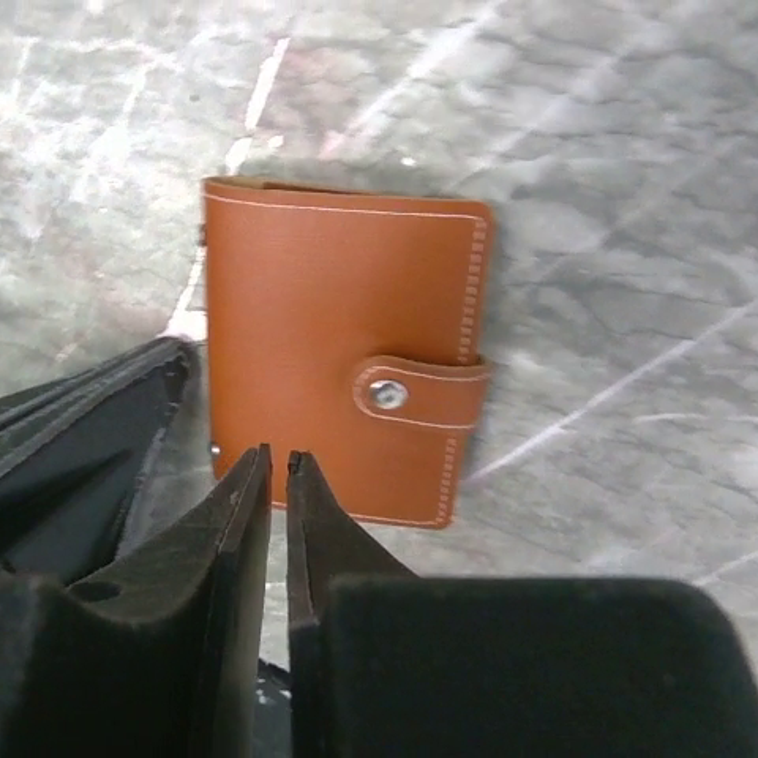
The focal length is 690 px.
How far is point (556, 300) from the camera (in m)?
0.192
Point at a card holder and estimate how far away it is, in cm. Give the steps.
Position in the image: (348, 371)
Opposite edges: (208, 347), (481, 356)
Size in pixels = sqrt((481 - 208)**2 + (356 - 347)**2) = 273 px
True size ~ 8.0 cm
Depth = focal length * true size / size in pixels = 690 * 8.0 / 273 = 20.2 cm
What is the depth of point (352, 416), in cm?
20.4
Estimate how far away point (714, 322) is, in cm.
18.6
